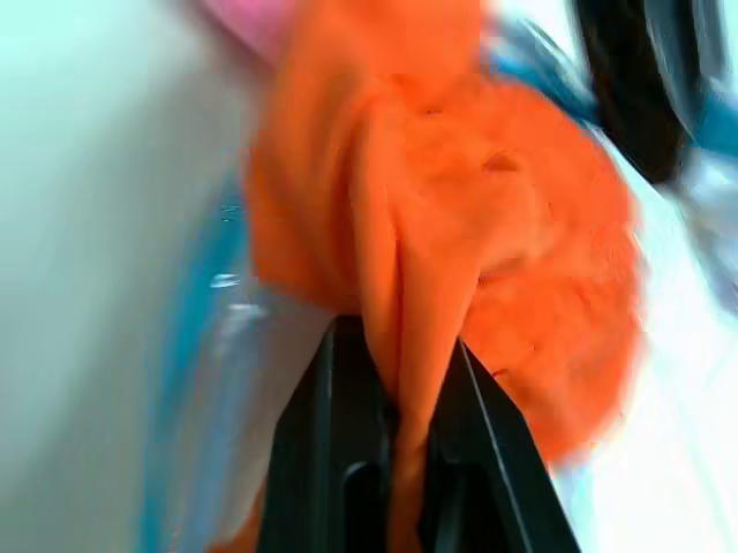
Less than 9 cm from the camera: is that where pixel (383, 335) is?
Yes.

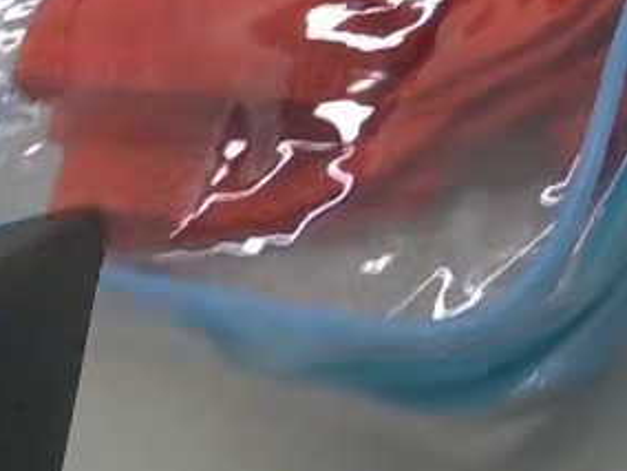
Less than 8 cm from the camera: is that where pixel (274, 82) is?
No.

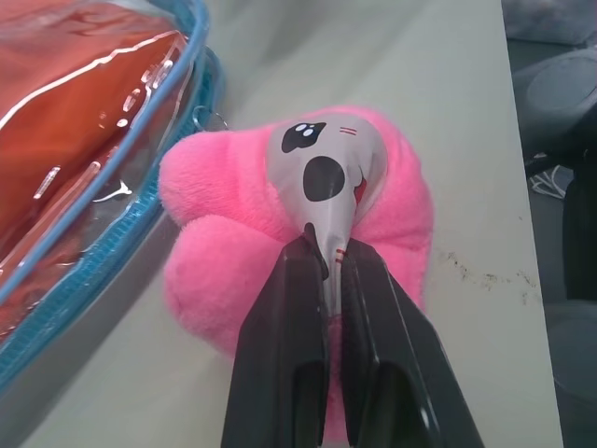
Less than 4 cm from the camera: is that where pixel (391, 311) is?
No.

